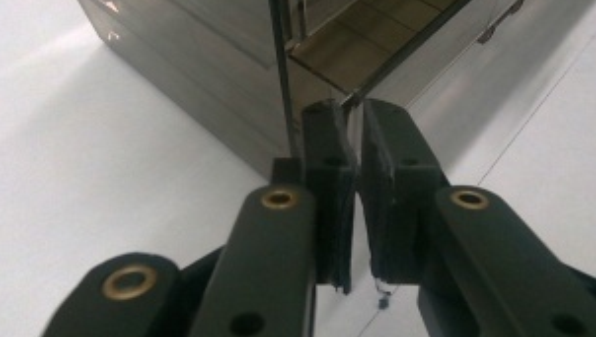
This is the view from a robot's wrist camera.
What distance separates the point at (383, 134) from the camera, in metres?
Around 0.091 m

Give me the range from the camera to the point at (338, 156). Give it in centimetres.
Around 8.4 cm

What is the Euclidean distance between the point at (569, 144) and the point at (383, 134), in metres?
Around 0.116 m

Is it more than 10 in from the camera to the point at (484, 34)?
Nope

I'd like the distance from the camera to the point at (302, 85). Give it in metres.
Around 0.096 m

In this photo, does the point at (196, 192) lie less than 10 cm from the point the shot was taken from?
Nope

